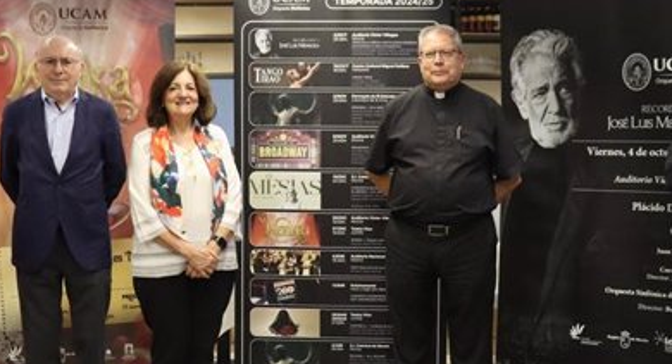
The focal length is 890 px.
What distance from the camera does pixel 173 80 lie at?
3.78 meters

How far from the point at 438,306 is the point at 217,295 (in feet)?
3.94

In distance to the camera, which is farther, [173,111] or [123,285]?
[123,285]

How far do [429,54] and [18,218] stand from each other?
6.06ft

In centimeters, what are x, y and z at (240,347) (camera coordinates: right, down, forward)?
(-49, 85, 452)

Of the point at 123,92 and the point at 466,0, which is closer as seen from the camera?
the point at 123,92

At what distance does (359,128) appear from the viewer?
444 cm

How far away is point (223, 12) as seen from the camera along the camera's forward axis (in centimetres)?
868

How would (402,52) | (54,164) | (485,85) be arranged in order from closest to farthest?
(54,164) → (402,52) → (485,85)

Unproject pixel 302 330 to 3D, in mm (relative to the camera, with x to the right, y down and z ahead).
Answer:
(-170, 751, 4495)

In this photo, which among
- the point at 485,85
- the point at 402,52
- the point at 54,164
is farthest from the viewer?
the point at 485,85

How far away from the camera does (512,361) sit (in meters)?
4.20

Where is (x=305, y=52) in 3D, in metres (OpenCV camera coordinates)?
(-0.15, -0.64, 4.46)

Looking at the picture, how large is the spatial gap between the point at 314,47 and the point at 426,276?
4.50 feet

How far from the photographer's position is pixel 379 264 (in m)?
4.45

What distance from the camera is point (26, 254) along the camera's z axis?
368 centimetres

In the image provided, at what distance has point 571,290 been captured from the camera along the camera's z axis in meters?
4.04

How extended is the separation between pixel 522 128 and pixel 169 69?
1597 mm

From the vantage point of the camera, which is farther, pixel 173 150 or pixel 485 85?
pixel 485 85

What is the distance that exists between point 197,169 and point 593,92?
1753 mm

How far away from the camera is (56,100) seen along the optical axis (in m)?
3.78

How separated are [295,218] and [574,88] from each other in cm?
146

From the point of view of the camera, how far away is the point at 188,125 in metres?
3.87
